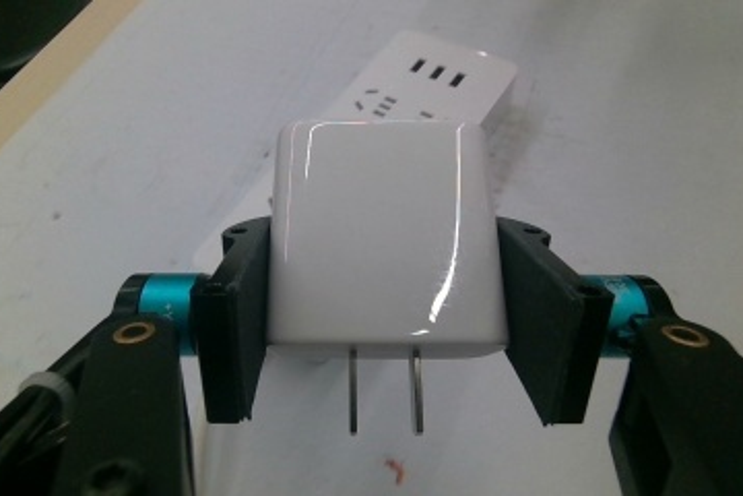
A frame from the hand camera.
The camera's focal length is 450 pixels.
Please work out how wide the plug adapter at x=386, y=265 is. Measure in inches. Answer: ~1.8 in.
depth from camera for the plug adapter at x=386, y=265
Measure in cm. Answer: ~9.1 cm.
